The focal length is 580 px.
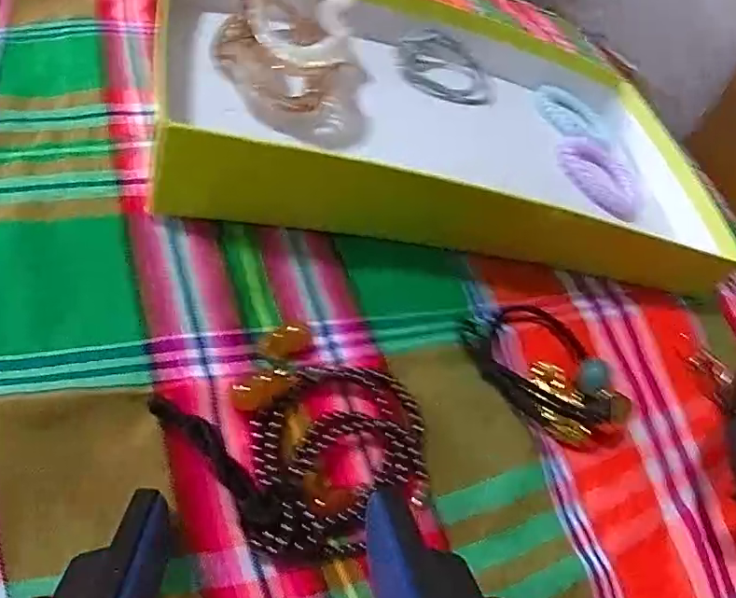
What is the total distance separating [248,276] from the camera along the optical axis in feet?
0.54

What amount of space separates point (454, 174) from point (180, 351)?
0.14m

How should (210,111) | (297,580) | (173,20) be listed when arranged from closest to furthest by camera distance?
(297,580) < (210,111) < (173,20)

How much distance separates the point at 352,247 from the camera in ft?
0.61

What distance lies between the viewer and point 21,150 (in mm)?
157

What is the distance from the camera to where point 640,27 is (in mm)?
1192

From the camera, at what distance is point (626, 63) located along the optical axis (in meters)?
1.17

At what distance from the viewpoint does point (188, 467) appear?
4.86 inches

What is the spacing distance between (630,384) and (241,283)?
5.99 inches

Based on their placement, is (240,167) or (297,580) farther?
(240,167)

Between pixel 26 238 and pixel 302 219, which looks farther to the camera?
pixel 302 219

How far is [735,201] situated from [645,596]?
116.0 centimetres

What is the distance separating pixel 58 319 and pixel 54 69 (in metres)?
0.12

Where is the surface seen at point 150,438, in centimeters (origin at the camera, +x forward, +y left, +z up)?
(12.3, 5.0, -3.2)

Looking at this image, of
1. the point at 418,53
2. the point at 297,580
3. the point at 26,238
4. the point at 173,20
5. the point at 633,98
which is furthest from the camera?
the point at 633,98

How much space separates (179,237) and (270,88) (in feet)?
0.21

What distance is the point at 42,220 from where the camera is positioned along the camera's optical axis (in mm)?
145

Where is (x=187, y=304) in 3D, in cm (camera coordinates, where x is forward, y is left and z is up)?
(15.0, 4.8, -0.1)

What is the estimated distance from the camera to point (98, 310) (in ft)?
0.45

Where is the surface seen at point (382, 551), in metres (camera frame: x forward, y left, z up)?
(0.102, -0.004, -0.047)

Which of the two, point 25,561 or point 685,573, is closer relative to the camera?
point 25,561

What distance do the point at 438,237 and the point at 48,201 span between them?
126 millimetres

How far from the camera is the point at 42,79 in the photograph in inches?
7.04
